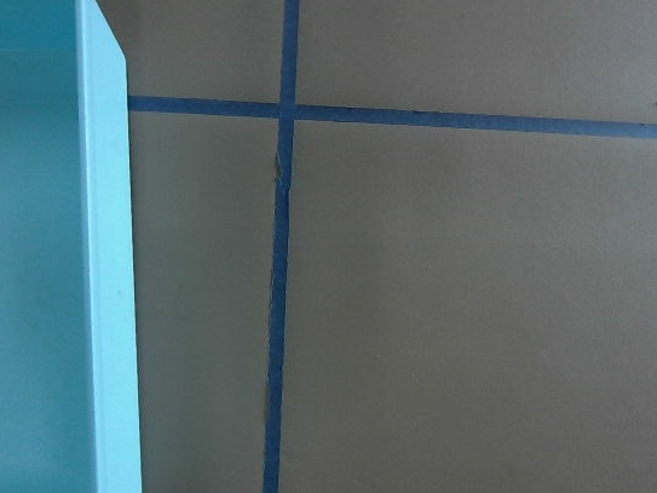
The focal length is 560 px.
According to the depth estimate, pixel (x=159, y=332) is 14.4 inches from the camera.
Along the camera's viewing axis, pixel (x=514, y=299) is 15.1 inches out.
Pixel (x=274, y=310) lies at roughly 14.7 inches from the camera.
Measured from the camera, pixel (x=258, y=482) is 14.5 inches away.
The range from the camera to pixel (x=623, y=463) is 15.2 inches.
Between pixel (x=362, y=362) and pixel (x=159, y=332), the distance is 5.3 inches.
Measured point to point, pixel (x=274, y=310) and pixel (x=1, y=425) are 7.4 inches apart.
